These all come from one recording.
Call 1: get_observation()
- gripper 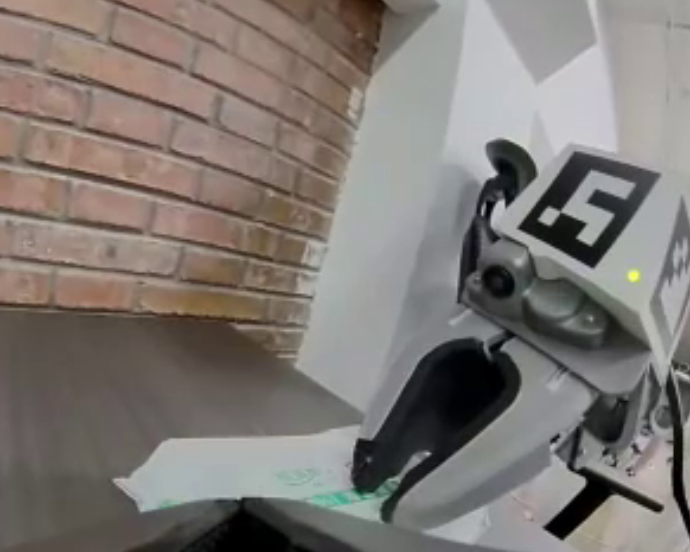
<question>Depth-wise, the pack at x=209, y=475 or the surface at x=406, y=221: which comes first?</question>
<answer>the pack at x=209, y=475</answer>
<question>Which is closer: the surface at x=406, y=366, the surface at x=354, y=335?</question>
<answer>the surface at x=406, y=366</answer>
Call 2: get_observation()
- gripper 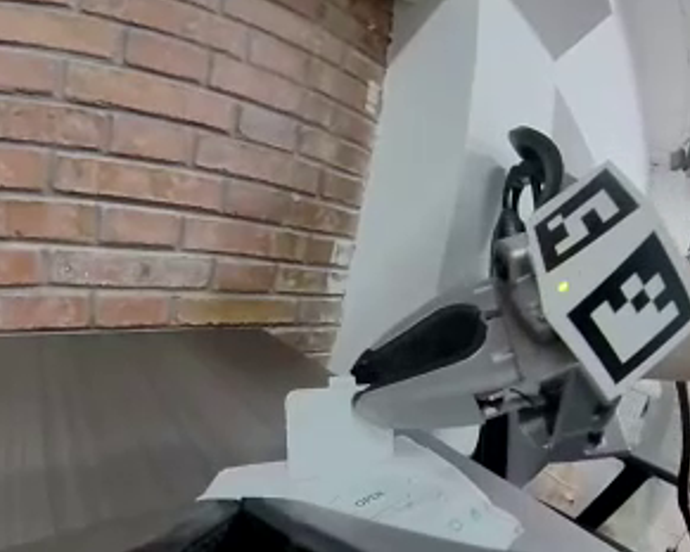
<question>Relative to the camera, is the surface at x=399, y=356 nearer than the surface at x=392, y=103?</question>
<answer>yes</answer>
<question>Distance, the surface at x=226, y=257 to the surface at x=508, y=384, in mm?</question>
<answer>451 mm</answer>
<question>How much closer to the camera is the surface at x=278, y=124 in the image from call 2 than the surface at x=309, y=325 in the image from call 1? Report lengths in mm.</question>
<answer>177 mm</answer>
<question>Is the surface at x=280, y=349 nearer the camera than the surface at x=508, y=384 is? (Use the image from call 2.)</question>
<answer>no</answer>
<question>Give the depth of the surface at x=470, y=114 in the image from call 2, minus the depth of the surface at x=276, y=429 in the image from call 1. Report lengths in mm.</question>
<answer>304 mm</answer>
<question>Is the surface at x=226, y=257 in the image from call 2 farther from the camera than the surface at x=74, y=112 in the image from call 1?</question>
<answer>yes</answer>
